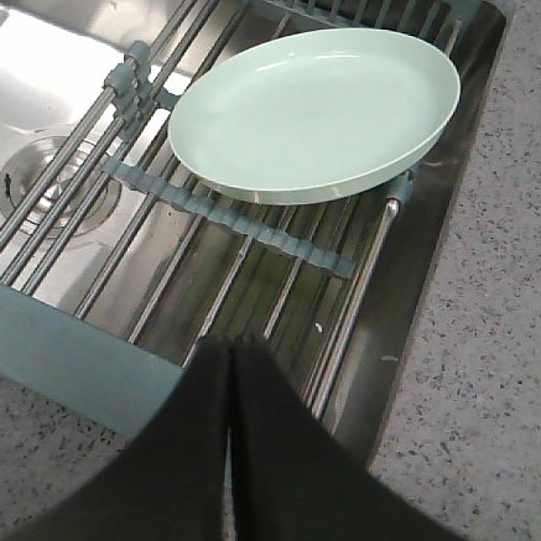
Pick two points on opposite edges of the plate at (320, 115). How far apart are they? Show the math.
Physical size ≈ 17.8 cm
Opposite edges: (169, 137), (458, 96)
Size in pixels = √((458 − 169)² + (137 − 96)²) = 292 px
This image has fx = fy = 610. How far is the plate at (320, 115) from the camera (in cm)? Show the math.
Distance from the camera = focal length × physical size / size in pixels = 610 × 17.8 / 292 = 37.2 cm
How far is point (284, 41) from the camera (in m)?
0.45
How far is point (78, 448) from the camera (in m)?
0.26
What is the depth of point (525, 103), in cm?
37.2
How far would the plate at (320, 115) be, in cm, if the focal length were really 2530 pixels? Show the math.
Distance from the camera = focal length × physical size / size in pixels = 2530 × 17.8 / 292 = 154.2 cm
